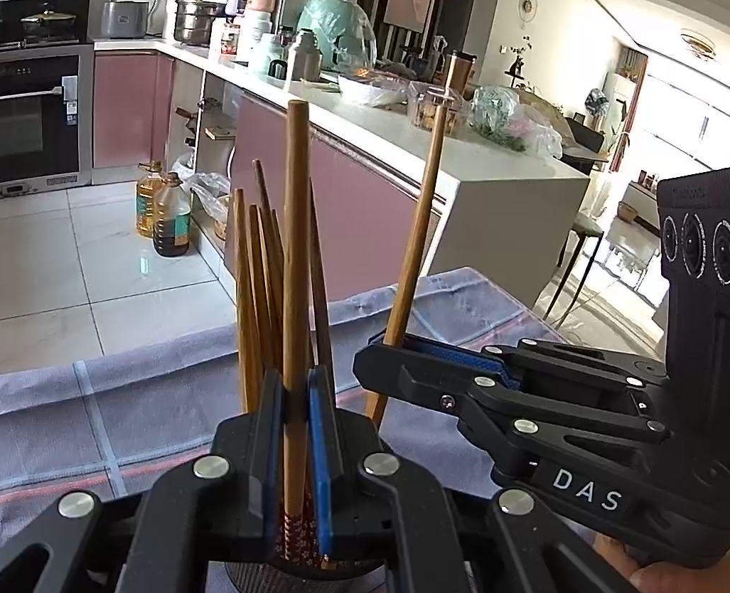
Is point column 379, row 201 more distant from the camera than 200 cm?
nope
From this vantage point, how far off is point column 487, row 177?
Roughly 74.5 cm.
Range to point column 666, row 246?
Looks like 13.4 cm.
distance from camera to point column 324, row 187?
Estimated at 93.5 cm.
